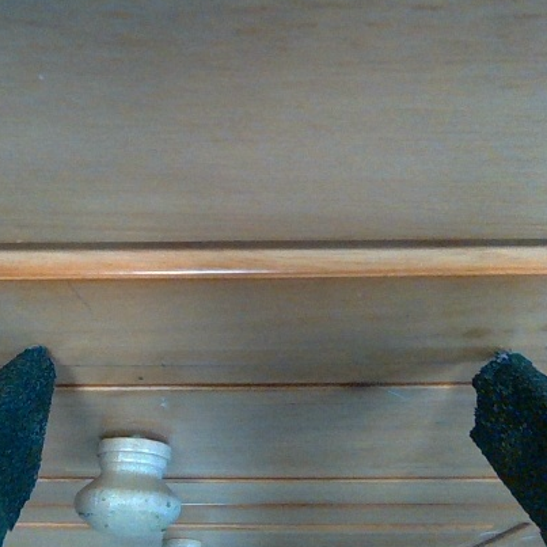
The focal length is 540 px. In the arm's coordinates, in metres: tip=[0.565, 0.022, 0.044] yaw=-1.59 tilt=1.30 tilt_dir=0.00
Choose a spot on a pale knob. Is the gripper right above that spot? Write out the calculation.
Pale knob: at (130, 485)
Where the gripper would land: (253, 362)
Error right in the image ≈ -0.030 m
Error up in the image ≈ -0.007 m
Image right, in the arm's axes = (cos(yaw), sin(yaw)) = (cos(-1.59), sin(-1.59)) = (-0.019, -1.000)
Image up, in the arm's axes = (-sin(yaw), cos(yaw)) = (1.000, -0.019)
Move = error right * image right + error up * image up = -0.030 * (-0.019, -1.000) + (-0.007) * (1.000, -0.019) = (-0.006, 0.030) m
Goal = tip + move = (0.565, 0.022) + (-0.006, 0.030) = (0.559, 0.052) m
Distance to move = sqrt((-0.006)^2 + 0.030^2) = 0.031 m
Lined up (within 0.02 m)? 0.031 >= 0.02, so no
